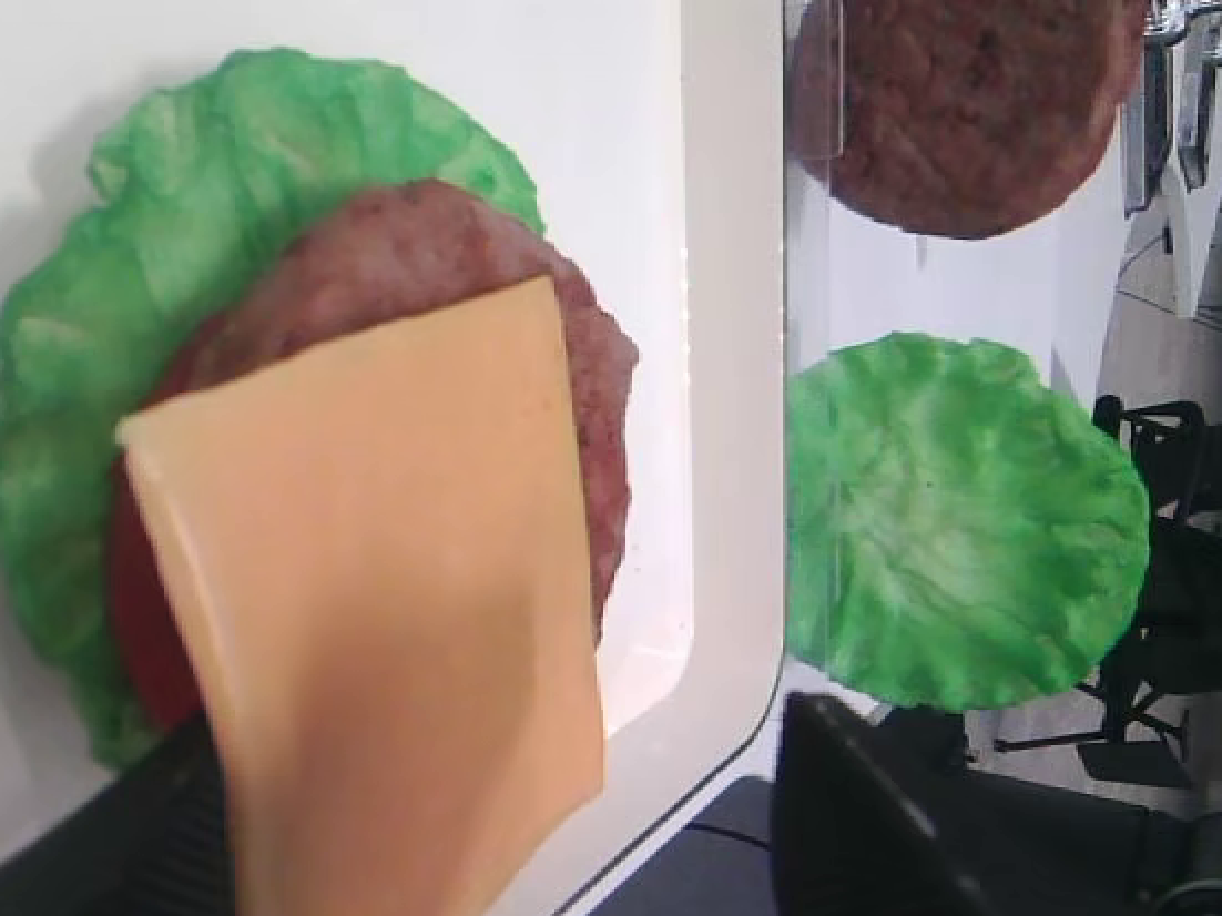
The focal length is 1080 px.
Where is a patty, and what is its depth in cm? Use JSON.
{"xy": [979, 100], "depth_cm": 28.8}
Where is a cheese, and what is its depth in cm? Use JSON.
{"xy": [364, 509], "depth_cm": 11.9}
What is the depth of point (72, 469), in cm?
13.2
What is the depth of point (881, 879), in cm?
9.2
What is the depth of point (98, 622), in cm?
13.7
